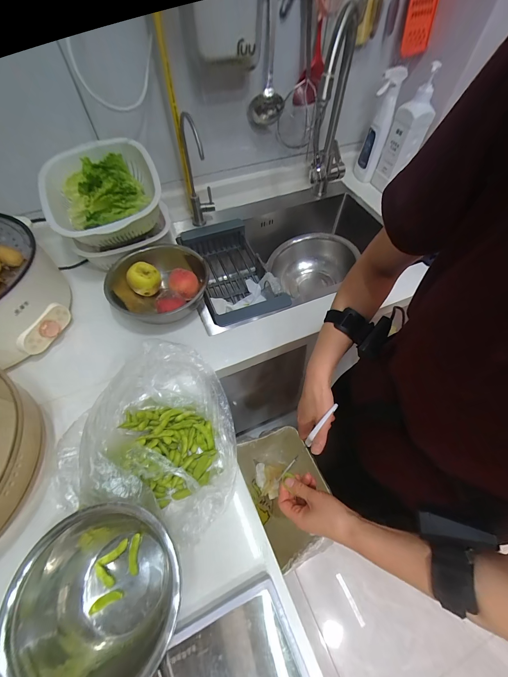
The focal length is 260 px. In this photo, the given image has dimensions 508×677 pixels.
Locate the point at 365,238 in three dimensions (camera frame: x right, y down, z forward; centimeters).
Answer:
(37.4, -32.1, 89.5)

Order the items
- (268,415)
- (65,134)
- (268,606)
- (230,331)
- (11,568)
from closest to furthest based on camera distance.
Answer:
(268,606), (11,568), (230,331), (65,134), (268,415)

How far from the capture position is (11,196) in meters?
1.106

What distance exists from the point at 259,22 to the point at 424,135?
0.518m

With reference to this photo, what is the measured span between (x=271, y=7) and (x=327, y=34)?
0.178 metres

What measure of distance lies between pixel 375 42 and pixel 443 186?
0.816 meters

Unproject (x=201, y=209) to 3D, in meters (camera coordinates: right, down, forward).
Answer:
(-0.148, -0.356, 0.775)

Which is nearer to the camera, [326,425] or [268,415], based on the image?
[326,425]

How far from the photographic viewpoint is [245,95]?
2.398ft

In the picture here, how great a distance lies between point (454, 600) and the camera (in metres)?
0.230

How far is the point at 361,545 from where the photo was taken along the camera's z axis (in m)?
0.292

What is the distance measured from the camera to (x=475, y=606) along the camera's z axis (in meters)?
0.220

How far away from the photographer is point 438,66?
706mm

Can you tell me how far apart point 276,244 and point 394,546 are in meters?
0.877

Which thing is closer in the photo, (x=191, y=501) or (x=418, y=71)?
(x=191, y=501)

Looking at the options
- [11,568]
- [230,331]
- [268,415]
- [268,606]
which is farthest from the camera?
[268,415]

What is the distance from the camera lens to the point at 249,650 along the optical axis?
0.950ft

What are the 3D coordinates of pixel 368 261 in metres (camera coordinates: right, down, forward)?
(0.170, -0.109, 0.392)

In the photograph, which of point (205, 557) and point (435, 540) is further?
point (205, 557)

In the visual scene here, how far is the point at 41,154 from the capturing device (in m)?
0.917

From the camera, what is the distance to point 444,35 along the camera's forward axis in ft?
2.489

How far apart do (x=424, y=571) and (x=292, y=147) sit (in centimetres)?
104.4

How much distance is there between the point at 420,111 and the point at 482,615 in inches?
41.41
